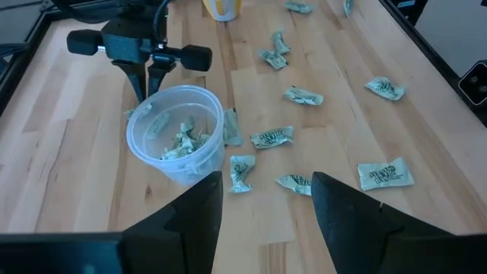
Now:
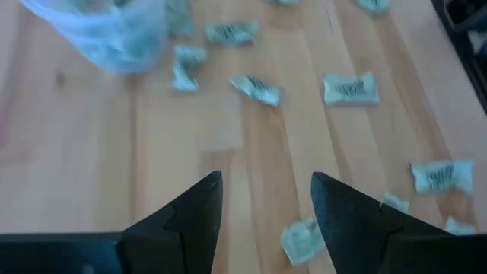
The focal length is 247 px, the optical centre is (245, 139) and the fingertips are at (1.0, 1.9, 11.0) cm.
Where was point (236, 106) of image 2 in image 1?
[284, 202]
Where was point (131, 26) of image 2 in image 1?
[203, 157]
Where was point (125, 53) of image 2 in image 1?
[197, 172]
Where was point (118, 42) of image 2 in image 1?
[194, 168]
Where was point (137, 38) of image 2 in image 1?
[205, 161]
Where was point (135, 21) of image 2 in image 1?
[206, 154]
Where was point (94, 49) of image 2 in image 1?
[179, 175]
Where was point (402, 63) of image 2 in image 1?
[429, 143]
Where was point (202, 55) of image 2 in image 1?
[251, 161]
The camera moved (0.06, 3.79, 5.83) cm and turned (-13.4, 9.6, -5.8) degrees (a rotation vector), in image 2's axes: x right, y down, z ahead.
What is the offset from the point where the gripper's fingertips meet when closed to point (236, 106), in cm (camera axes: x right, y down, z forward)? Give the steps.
Same point in image 1: (284, 202)
Lens distortion: small
With the camera's turn undone = (284, 202) rotated by (13.4, -9.6, 5.8) degrees = (238, 144)
Parallax in y = 144 - 106 = 38 px
Pixels from centre = 144 - 139 = 5 px
Depth = (focal length * move down - pixels from centre * move ahead) / parallax = (247 * 3.79 - 5 * 5.83) / 38 = (936.13 - 29.15) / 38 = 906.98 / 38 = 23.9 cm
Right of the camera = (x - centre x) * depth / focal length = (236 - 245) * 23.9 / 247 = -0.9 cm
Down from the camera = (y - centre y) * depth / focal length = (106 - 139) * 23.9 / 247 = -3.2 cm
From the fingertips = (right, down, depth) - fingertips = (-0.9, -3.2, 23.9) - (1.0, 1.9, 11.0) = (-1.9, -5.1, 12.9) cm
Between the fingers? no
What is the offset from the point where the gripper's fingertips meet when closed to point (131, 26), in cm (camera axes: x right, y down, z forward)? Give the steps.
Same point in image 1: (203, 157)
Lens distortion: small
With the camera's turn undone = (203, 157) rotated by (13.4, -9.6, 5.8) degrees = (159, 91)
Parallax in y = 91 - 26 = 65 px
Pixels from centre = 91 - 139 = -48 px
Depth = (focal length * move down - pixels from centre * move ahead) / parallax = (247 * 3.79 - (-48) * 5.83) / 65 = (936.13 - (-279.84)) / 65 = 1215.97 / 65 = 18.7 cm
Right of the camera ≈ -8.8 cm
Down from the camera ≈ -8.7 cm
From the fingertips = (right, down, depth) - fingertips = (-8.8, -8.7, 18.7) - (1.0, 1.9, 11.0) = (-9.8, -10.6, 7.7) cm
Between the fingers? no
